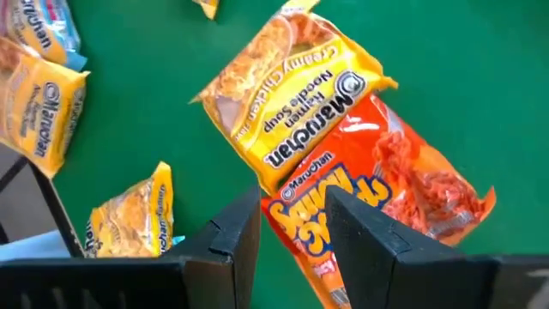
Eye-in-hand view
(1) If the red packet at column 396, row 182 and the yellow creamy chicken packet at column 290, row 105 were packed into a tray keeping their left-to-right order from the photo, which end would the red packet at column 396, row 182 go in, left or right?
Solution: Right
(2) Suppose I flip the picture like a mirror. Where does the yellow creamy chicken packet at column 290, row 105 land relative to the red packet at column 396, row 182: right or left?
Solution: Right
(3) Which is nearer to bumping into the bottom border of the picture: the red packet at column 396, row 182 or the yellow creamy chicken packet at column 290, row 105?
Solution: The red packet
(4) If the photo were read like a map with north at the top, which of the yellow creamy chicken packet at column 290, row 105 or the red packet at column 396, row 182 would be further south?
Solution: The red packet
